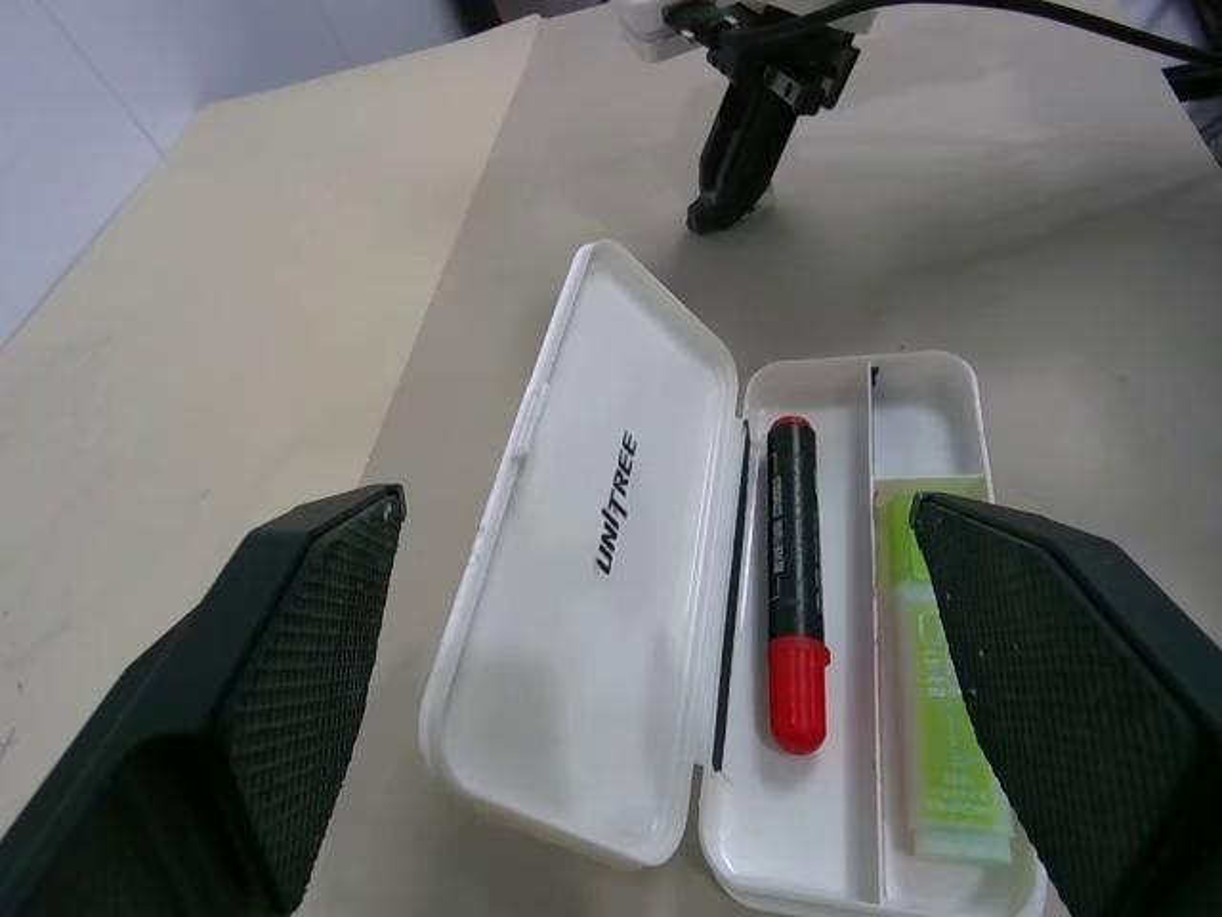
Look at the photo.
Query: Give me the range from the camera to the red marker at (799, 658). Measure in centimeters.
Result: Estimated at 22.3 cm.
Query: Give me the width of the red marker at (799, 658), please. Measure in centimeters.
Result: 1.6 cm, roughly.
